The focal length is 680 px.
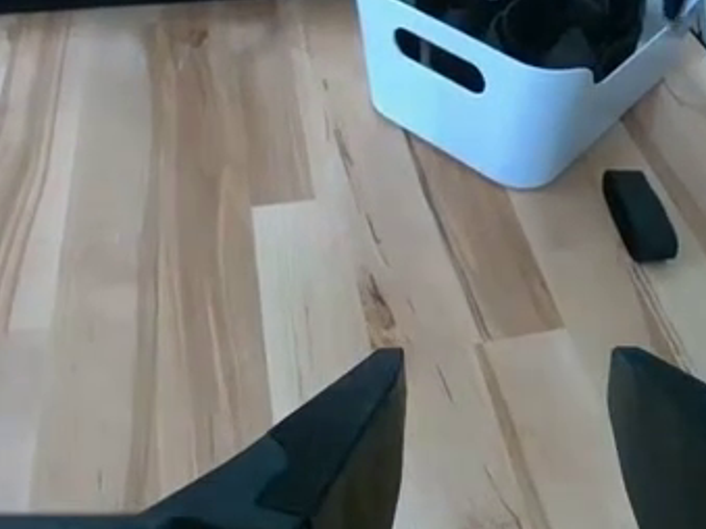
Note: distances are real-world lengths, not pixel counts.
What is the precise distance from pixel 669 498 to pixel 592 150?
32.4cm

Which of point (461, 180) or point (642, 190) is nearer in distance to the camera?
point (642, 190)

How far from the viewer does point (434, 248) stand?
0.330 meters

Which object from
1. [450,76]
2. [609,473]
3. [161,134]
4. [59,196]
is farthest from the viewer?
[161,134]

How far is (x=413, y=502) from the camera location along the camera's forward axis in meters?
0.251

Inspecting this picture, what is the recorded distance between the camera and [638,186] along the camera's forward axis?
335mm

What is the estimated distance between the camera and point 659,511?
82mm

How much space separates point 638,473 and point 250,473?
54mm

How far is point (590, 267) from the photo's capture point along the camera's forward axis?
319 mm

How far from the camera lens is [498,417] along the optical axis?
27.1 centimetres

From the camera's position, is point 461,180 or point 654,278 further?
point 461,180

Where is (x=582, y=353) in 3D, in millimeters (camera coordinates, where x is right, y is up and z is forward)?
(102, -39, 288)

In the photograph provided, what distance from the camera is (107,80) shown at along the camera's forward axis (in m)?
0.423

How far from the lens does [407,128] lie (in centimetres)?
38.2

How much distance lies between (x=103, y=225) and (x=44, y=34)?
0.180 m

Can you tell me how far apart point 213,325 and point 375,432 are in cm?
23.6

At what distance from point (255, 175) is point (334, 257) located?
0.071 meters

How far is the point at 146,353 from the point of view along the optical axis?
0.983ft

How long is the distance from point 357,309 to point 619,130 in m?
0.200

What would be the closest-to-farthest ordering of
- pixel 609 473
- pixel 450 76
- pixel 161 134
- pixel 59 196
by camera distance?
pixel 609 473 → pixel 450 76 → pixel 59 196 → pixel 161 134

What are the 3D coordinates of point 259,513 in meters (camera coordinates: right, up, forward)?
(-0.008, -0.021, 0.058)

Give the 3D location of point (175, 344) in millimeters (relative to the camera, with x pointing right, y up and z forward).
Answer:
(-74, -34, 301)
